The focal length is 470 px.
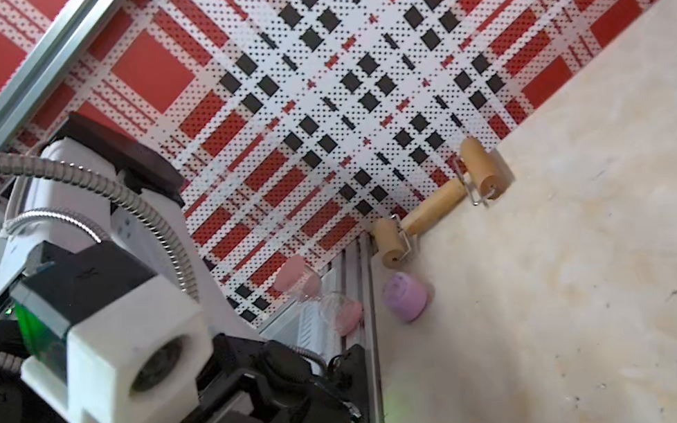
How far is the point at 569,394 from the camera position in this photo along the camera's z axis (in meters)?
0.29

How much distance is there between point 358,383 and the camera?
18.69 inches

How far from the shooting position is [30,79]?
591 mm

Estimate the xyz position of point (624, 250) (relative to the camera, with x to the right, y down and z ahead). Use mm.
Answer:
(218, 28, 324)

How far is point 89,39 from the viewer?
575mm

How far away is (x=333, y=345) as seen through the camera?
1.866 ft

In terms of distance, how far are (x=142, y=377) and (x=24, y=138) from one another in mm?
609

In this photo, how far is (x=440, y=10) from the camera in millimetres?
566

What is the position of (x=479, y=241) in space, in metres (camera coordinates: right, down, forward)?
(0.150, 0.029, 0.470)

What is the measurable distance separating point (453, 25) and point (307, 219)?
1.063 feet

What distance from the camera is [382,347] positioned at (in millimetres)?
496

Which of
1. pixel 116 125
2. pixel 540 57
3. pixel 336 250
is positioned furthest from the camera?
pixel 336 250

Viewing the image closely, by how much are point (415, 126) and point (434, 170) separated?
0.07 metres

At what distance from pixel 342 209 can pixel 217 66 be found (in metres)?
0.24

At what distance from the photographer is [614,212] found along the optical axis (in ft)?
1.16

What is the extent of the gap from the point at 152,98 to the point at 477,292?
454mm

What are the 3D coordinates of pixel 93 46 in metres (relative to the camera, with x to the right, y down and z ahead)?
(-0.276, -0.179, 0.594)

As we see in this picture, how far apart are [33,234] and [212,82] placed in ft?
1.04

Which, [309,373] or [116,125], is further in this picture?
[116,125]

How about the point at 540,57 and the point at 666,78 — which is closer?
the point at 666,78

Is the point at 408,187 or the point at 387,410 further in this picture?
the point at 408,187

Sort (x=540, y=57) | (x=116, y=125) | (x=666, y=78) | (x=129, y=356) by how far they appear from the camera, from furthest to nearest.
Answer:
1. (x=116, y=125)
2. (x=540, y=57)
3. (x=666, y=78)
4. (x=129, y=356)

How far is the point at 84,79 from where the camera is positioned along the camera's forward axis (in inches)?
24.12
